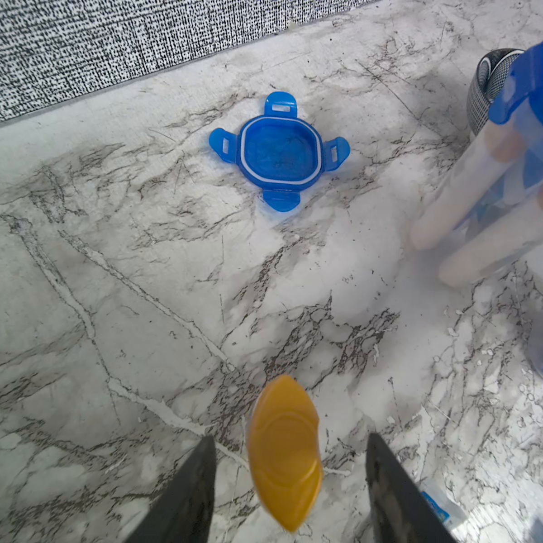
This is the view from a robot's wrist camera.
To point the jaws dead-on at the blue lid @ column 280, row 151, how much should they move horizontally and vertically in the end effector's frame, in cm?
0.4 cm to the left and 5.7 cm up
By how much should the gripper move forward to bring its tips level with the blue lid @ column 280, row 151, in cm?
23.6 cm
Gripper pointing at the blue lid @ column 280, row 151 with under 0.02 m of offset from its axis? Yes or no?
no
